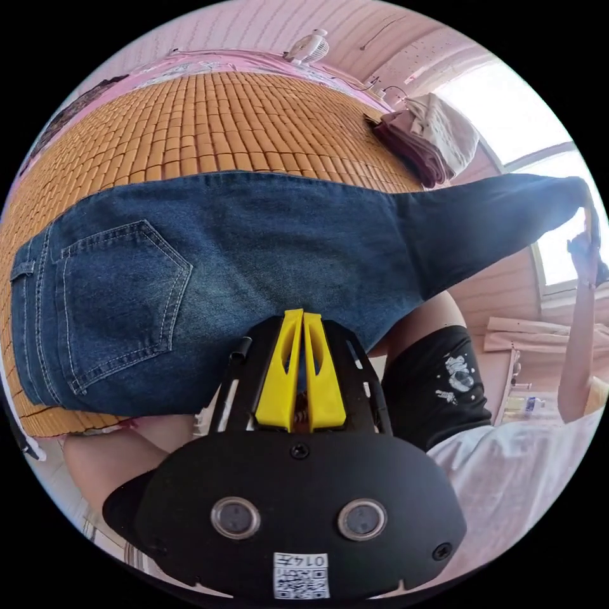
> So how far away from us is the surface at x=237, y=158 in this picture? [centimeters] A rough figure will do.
I'd say 18 cm.
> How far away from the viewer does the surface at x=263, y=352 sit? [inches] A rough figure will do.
Its depth is about 3 in.
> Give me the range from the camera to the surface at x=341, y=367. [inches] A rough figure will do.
3 in, roughly.
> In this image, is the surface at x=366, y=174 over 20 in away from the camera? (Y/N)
N
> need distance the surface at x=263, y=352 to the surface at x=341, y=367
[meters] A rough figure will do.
Straight line: 0.04 m.
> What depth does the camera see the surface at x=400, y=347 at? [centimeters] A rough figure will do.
I'd say 33 cm.
